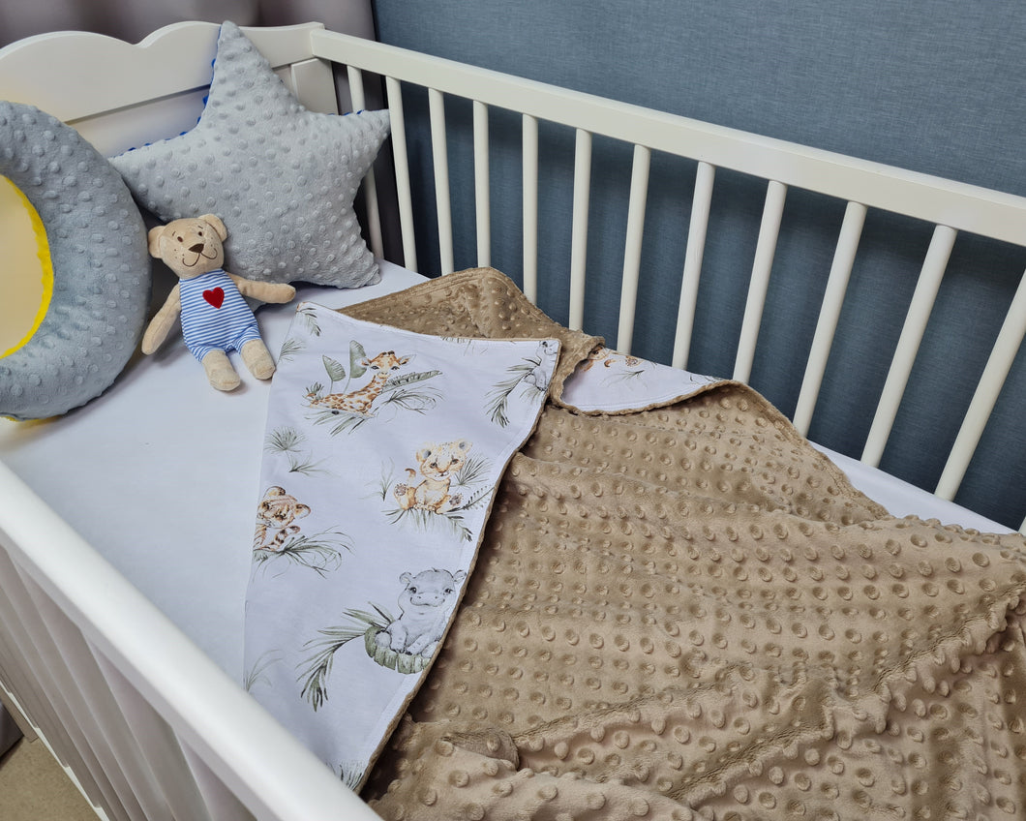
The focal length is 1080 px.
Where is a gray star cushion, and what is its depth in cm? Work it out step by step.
Position in the image: (265, 174)
Endpoints: (199, 121), (379, 273)
Apparent size = √((379 − 199)² + (273 − 121)²) = 236 px
Real size ≈ 32.9 cm
Depth = focal length × real size ÷ apparent size = 1080 × 32.9 ÷ 236 = 150.6 cm
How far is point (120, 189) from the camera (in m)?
1.385
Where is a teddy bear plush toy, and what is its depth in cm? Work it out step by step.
Position in the image: (210, 302)
Endpoints: (175, 220), (237, 386)
Apparent size = √((237 − 175)² + (386 − 220)²) = 177 px
Real size ≈ 24.2 cm
Depth = focal length × real size ÷ apparent size = 1080 × 24.2 ÷ 177 = 147.7 cm
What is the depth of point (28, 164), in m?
1.293
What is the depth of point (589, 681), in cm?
108.9
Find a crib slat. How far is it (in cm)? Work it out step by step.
Position in the image: (909, 342)
Endpoints: (870, 465), (946, 227)
Apparent size = √((946 − 870)² + (465 − 227)²) = 250 px
Real size ≈ 29.0 cm
Depth = focal length × real size ÷ apparent size = 1080 × 29.0 ÷ 250 = 125.3 cm
